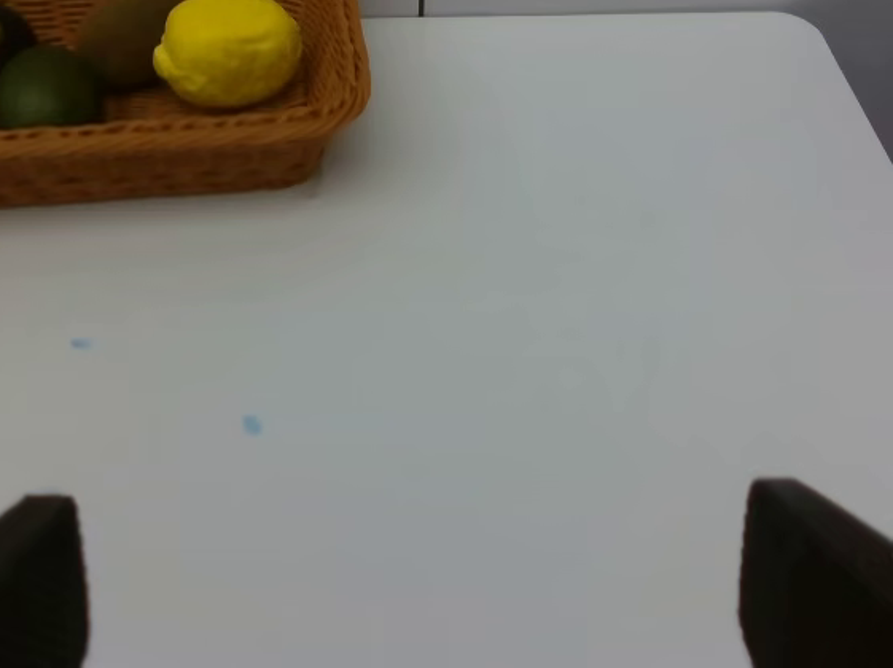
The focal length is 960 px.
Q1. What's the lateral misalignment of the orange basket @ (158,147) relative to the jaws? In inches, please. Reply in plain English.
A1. The side offset from the fingertips to the orange basket @ (158,147) works out to 4.5 inches left.

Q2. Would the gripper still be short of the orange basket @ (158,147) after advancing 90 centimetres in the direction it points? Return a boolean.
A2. False

